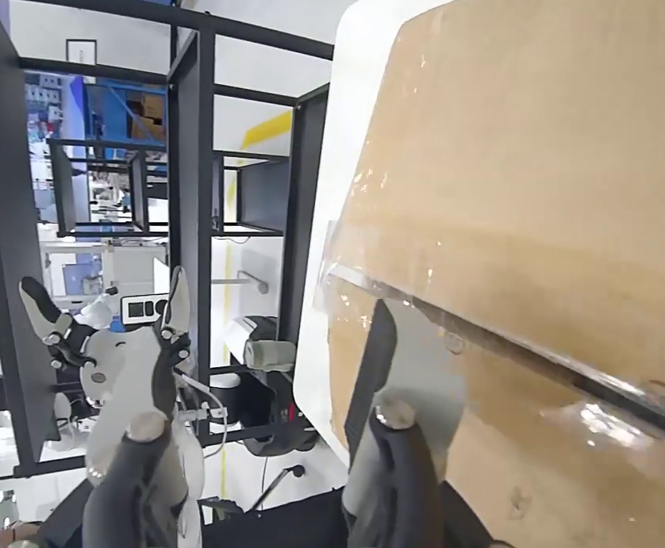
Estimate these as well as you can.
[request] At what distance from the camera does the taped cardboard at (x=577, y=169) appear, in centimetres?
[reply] About 12.9 centimetres.
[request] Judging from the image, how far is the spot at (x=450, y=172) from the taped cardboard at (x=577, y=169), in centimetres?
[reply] About 4.9 centimetres.
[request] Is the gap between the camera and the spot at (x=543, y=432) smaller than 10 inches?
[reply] Yep.
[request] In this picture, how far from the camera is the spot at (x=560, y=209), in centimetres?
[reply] About 13.3 centimetres.
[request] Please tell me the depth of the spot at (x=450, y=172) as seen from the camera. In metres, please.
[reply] About 0.169 metres.
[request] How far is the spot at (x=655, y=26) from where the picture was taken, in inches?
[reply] About 4.3 inches.
